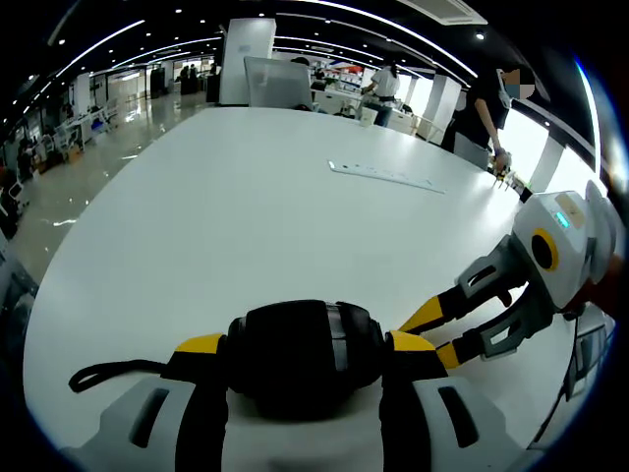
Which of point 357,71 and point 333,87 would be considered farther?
point 357,71

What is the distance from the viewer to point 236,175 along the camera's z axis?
1.057 feet

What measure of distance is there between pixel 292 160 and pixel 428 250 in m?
0.299

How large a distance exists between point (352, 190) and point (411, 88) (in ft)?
22.082

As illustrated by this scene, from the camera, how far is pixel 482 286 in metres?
0.118

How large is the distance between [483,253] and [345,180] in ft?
1.027

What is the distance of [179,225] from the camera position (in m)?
0.224

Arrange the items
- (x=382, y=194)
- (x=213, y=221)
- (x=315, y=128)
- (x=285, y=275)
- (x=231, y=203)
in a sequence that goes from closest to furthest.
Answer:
(x=285, y=275)
(x=213, y=221)
(x=231, y=203)
(x=382, y=194)
(x=315, y=128)

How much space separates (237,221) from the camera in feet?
0.805

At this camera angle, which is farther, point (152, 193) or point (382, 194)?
point (382, 194)

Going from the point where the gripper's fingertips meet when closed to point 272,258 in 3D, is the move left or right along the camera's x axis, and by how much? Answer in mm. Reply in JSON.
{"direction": "left", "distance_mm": 43}

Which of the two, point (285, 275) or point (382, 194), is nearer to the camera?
point (285, 275)

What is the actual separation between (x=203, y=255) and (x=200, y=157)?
0.267 meters

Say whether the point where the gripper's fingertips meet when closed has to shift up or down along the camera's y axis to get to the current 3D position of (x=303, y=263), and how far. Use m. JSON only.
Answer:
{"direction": "up", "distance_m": 0.033}

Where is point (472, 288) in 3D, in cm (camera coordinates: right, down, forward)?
(13.0, 4.0, 12.4)

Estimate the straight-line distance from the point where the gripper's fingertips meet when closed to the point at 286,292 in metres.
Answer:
0.079

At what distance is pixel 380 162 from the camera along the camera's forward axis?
48.2 centimetres

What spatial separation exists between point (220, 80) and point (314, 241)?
532.6cm

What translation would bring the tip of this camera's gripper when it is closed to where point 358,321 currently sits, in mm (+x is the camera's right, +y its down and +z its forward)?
(19, -20, -26)

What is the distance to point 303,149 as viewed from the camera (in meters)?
0.446

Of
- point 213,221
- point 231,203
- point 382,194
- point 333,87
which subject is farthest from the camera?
point 333,87

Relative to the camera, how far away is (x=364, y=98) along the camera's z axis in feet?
7.329

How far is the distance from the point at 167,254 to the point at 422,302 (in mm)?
292

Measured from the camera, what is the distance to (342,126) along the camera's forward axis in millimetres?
717

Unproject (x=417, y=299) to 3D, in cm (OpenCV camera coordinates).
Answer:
(12.2, 6.8, 20.5)

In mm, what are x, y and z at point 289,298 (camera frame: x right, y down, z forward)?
(-19, 55, 186)

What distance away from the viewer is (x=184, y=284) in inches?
6.80
